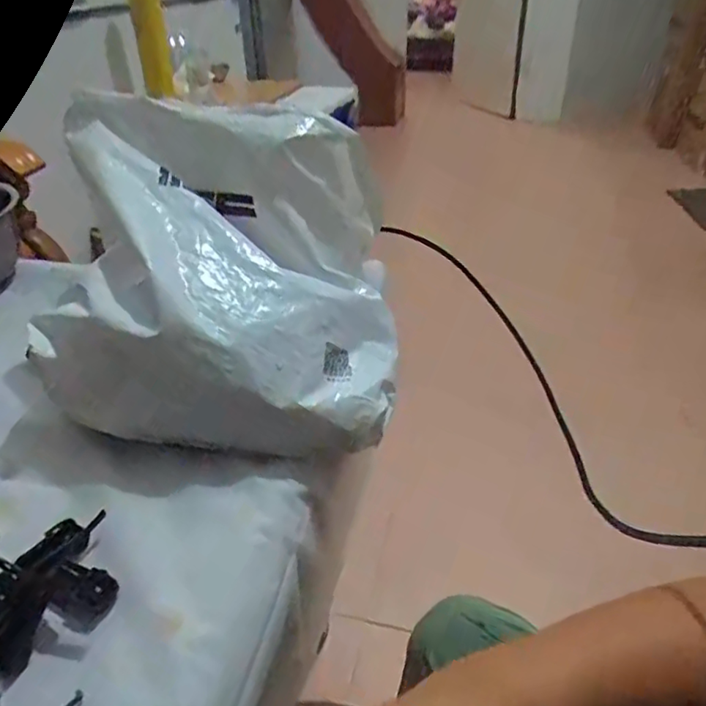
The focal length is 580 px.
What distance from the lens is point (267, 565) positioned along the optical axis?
0.374 meters

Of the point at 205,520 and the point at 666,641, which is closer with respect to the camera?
the point at 666,641

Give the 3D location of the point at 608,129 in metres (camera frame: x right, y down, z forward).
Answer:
(0.161, -0.141, 0.365)

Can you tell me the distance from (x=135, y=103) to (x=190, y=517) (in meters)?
0.366

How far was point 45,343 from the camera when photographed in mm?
436

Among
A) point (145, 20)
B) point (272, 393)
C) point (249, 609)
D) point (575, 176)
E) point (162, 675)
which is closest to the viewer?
point (162, 675)

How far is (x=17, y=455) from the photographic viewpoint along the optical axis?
0.449 m

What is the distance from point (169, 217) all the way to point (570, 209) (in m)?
0.348

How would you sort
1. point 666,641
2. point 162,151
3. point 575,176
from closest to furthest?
1. point 666,641
2. point 575,176
3. point 162,151

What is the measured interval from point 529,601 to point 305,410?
29.58 inches

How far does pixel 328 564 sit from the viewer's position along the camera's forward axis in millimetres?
449

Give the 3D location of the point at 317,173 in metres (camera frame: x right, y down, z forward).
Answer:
(-0.031, -0.159, 0.512)

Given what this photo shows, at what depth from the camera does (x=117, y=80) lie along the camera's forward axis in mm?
1881

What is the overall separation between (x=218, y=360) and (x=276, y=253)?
146 millimetres

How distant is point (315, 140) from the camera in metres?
0.501

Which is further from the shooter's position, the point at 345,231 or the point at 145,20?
the point at 145,20

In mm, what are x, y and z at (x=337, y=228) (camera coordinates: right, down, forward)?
(-15, -115, 538)

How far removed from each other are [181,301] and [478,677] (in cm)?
30.1

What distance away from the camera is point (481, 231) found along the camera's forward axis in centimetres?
63.4

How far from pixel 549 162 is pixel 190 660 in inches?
16.36

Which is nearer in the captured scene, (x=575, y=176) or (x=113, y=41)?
(x=575, y=176)

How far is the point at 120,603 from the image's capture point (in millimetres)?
344

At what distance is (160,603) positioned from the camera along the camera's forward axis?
0.341 metres
